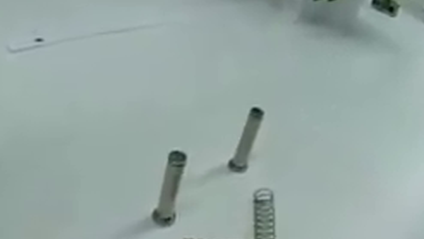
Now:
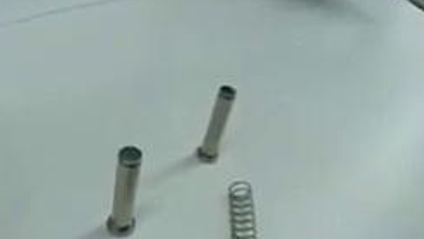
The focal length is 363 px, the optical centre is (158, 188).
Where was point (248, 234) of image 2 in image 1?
[268, 231]
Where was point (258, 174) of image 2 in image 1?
[281, 185]
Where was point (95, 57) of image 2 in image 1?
[142, 76]
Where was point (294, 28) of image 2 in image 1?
[322, 56]
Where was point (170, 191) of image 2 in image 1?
[206, 193]
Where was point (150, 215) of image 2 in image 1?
[188, 211]
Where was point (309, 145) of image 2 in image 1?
[328, 162]
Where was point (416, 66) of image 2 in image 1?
out of view
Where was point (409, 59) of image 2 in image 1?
out of view
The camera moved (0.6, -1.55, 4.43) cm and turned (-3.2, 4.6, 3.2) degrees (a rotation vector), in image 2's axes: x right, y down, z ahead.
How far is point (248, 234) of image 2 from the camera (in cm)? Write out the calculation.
Same point in image 1: (268, 231)
Lens distortion: small
Without the rotation = (268, 231) rotated by (3.2, -4.6, -3.2) degrees = (238, 205)
Parallax in y = 205 - 234 = -29 px
Pixels from centre = 205 - 188 = 17 px
Depth = (focal length * move down - pixels from centre * move ahead) / parallax = (363 * (-1.55) - 17 * 4.43) / (-29) = (-562.65 - 75.31) / (-29) = -637.96 / (-29) = 22.0 cm
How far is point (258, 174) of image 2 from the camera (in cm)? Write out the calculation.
Same point in image 1: (281, 185)
Lens distortion: too large to triangulate
Estimated depth ≈ 26.2 cm
